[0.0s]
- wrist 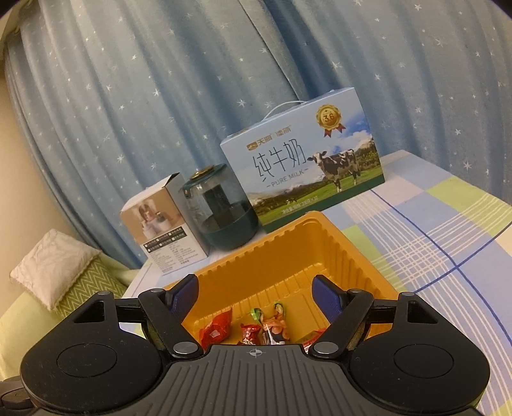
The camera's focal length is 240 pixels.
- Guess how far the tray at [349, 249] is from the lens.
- 23.7 cm.
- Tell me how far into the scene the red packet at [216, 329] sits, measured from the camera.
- 27.5 cm.
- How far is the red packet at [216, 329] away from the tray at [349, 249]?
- 18.5 cm.
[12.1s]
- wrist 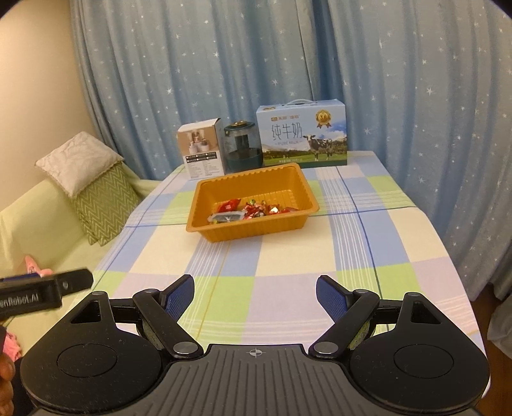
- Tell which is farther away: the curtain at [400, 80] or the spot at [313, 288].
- The curtain at [400, 80].
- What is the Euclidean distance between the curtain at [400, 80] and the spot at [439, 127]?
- 22.5 cm.
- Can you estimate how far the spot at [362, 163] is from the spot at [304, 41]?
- 47.5 cm.
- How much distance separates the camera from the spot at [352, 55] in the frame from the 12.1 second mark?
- 64.0 cm.
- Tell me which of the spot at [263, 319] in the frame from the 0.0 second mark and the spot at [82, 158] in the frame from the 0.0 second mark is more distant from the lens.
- The spot at [82, 158] in the frame from the 0.0 second mark.
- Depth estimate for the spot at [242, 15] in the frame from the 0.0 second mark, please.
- 42.6 cm.
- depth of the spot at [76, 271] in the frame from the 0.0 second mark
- 90.5 cm.
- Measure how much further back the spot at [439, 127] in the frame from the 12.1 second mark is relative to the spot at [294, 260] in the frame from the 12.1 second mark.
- 19.9 cm.
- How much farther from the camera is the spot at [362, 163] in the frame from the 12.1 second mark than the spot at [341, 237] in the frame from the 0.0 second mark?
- 47.1 cm.
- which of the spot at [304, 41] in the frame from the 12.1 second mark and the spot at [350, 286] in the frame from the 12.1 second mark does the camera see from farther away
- The spot at [304, 41] in the frame from the 12.1 second mark.
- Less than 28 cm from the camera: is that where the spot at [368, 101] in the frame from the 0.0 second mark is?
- No.
